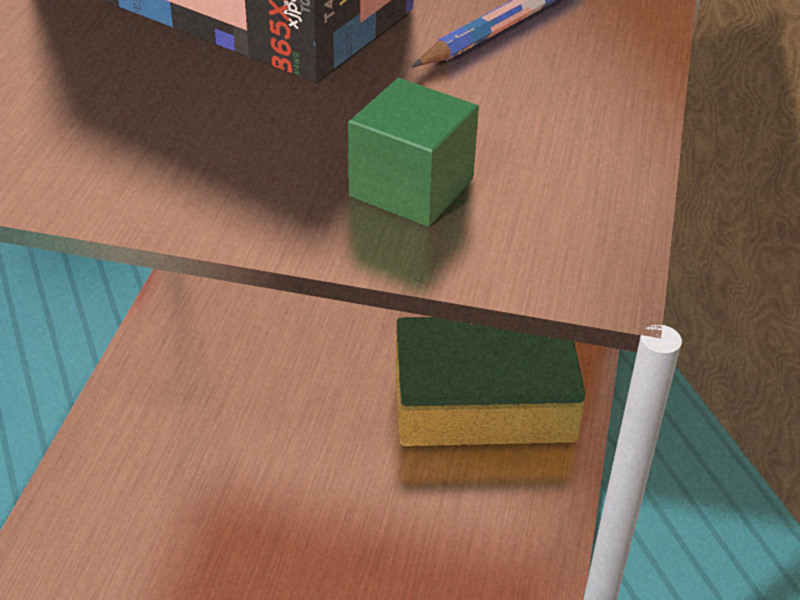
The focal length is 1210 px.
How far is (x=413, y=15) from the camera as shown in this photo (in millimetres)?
446

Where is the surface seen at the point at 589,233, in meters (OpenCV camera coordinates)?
(0.056, -0.020, 0.354)

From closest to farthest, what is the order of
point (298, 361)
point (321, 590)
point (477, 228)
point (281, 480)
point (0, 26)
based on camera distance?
point (477, 228) → point (0, 26) → point (321, 590) → point (281, 480) → point (298, 361)

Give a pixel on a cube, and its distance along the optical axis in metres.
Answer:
(412,150), 0.340 metres

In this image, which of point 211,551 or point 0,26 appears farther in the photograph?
point 211,551

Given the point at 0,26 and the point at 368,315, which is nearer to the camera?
the point at 0,26

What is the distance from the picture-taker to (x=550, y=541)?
56.0 cm

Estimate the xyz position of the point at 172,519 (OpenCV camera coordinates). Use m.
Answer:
(-0.107, 0.103, 0.565)

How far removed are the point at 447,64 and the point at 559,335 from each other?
5.21 inches

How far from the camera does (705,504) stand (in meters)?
0.586

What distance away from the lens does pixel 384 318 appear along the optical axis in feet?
2.193

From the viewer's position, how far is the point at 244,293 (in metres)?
0.681

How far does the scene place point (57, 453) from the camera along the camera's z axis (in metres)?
0.593

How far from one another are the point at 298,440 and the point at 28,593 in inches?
5.73

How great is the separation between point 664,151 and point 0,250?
46.0cm

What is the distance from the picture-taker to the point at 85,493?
1.887 feet

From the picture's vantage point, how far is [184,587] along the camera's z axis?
0.538 metres

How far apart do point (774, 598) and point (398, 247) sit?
0.302 m
